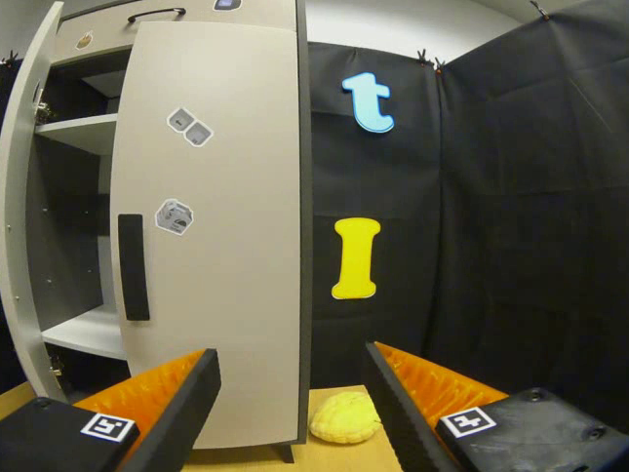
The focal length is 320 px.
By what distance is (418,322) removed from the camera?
1.186 m

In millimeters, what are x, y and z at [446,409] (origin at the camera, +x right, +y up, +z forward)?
(46, -67, 85)

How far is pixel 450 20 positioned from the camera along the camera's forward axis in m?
1.292

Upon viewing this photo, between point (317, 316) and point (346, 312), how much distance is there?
0.360 ft

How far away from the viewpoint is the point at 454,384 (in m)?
0.099

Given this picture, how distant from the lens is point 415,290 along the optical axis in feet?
3.835

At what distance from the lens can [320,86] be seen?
1.037 m

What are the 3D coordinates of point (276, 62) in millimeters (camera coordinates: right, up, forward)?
(-50, 281, 383)

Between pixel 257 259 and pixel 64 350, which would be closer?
pixel 257 259

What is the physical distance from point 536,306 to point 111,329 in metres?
1.115

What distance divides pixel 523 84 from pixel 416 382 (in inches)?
43.89

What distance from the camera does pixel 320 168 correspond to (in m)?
1.051

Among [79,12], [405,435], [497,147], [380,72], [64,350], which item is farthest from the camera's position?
[380,72]

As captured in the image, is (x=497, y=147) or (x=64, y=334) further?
(x=497, y=147)

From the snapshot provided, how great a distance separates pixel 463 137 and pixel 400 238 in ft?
1.677

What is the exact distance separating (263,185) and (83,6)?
1898 mm

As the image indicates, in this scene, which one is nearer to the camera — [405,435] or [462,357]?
[405,435]

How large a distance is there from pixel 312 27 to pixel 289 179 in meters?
1.197

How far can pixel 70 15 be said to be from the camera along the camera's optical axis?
339 mm

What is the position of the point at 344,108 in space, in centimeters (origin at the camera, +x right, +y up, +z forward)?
(12.0, 52.7, 105.8)

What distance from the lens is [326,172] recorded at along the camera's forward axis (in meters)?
1.056

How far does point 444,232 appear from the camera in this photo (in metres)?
1.152

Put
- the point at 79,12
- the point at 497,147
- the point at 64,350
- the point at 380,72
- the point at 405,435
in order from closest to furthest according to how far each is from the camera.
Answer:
the point at 405,435, the point at 79,12, the point at 64,350, the point at 497,147, the point at 380,72
